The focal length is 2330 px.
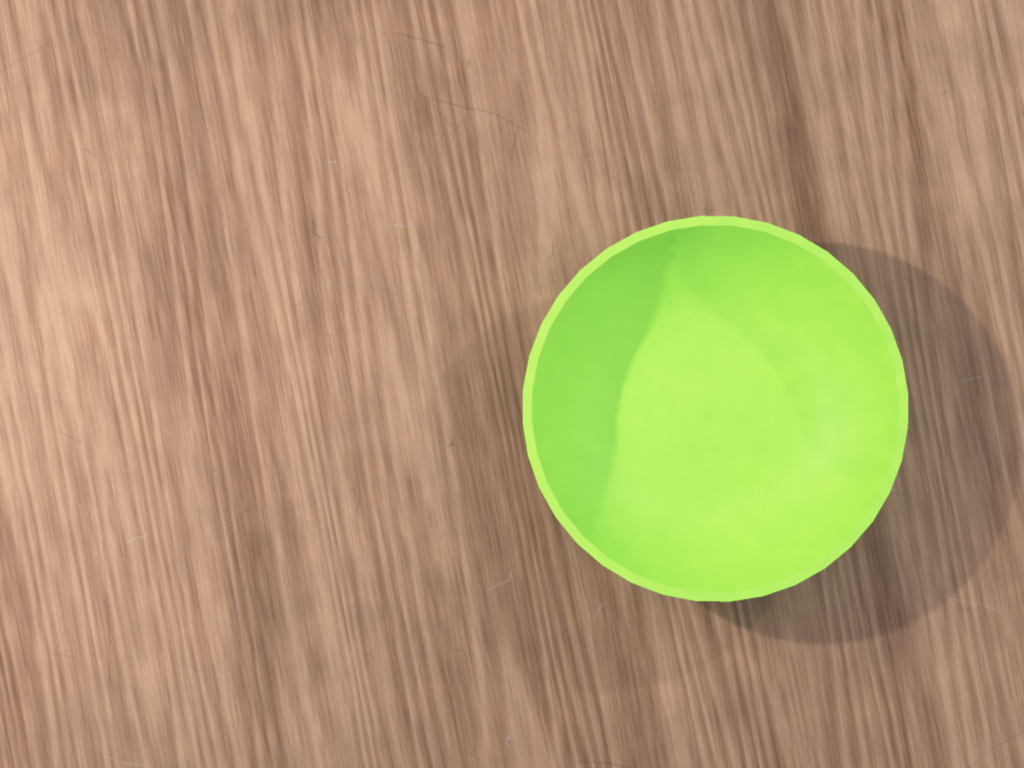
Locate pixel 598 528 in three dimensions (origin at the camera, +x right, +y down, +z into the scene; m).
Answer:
(0.029, 0.048, 0.774)

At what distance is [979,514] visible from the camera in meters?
0.796

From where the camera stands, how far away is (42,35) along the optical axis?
801 mm

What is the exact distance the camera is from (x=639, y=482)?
2.598 ft

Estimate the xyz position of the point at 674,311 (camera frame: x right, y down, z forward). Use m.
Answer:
(0.055, -0.025, 0.793)

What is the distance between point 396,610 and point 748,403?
0.139 meters

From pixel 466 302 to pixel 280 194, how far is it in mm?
74

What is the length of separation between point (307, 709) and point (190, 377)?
120 mm

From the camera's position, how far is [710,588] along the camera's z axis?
0.767m

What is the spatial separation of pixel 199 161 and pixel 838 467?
0.793 ft

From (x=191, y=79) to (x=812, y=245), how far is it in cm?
22.0

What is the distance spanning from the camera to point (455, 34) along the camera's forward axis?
0.801m

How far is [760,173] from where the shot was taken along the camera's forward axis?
800 millimetres

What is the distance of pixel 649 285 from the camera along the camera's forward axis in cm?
78.6

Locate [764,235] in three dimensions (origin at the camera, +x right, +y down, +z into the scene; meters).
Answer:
(0.084, -0.049, 0.771)

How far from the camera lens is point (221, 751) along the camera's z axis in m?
0.793

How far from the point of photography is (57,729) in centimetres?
79.3

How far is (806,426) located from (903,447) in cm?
3.9
